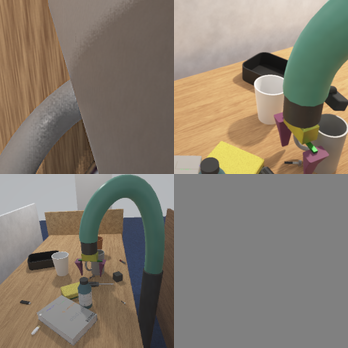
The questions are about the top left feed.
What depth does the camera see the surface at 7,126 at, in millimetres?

roughly 141 millimetres

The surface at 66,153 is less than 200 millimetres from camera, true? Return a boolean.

true

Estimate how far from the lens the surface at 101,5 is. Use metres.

roughly 0.051 metres

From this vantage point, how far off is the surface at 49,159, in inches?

roughly 5.8 inches

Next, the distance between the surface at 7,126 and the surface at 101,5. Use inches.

roughly 3.8 inches

